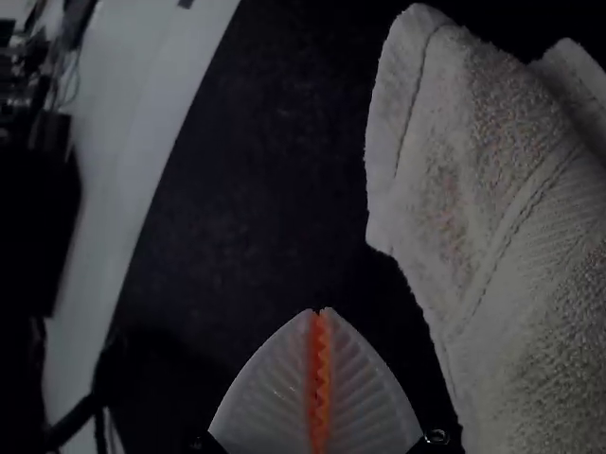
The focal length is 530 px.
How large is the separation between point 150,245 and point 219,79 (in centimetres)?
15.6

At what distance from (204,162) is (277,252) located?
0.405 ft

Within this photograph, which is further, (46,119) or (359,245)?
(46,119)

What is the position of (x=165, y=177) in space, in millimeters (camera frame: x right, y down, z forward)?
(-125, -51, 436)

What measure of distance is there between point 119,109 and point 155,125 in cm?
15.9

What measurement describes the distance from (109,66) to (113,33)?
88mm

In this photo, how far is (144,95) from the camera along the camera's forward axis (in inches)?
21.94

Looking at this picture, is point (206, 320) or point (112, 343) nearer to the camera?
point (206, 320)

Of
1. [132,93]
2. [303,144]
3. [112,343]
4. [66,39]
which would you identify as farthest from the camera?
[66,39]

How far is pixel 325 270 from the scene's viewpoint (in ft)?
0.875

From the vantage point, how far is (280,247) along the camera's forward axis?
297mm

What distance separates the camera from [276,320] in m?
0.290

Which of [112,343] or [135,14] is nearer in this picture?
[112,343]

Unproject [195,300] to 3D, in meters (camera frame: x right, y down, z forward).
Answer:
(-0.082, 0.045, 0.365)

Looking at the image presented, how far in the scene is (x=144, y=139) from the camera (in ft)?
1.737

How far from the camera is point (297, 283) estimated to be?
0.282 meters

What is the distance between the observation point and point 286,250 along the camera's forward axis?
29.3 centimetres

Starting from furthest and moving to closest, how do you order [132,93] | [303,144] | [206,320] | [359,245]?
[132,93] → [206,320] → [303,144] → [359,245]

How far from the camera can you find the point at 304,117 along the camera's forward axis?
298 mm

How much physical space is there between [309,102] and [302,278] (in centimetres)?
10.2

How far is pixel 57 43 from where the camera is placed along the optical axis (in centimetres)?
132.4

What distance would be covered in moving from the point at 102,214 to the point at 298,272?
16.35 inches

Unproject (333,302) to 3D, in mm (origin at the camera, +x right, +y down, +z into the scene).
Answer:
(12, 32, 259)
